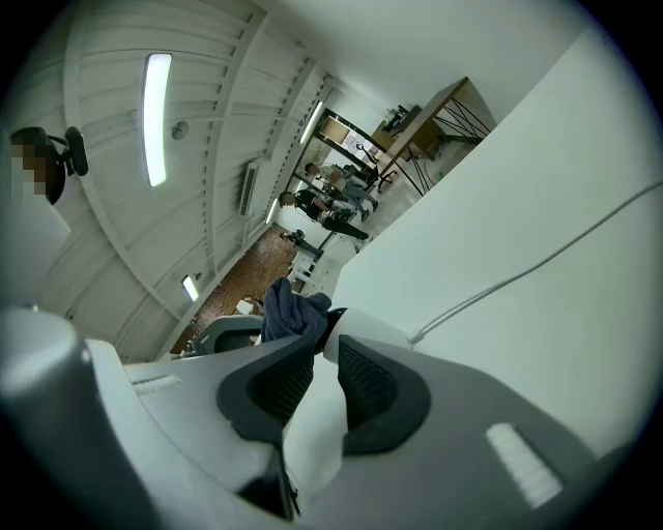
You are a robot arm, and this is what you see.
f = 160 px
<question>Looking at this photo, would you say the cloth is nearer to the camera than the spot at pixel (236, 222)? (Y/N)</question>
<answer>Y</answer>
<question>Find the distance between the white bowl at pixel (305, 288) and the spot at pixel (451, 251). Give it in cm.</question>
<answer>No white bowl in view, so I can't say.</answer>
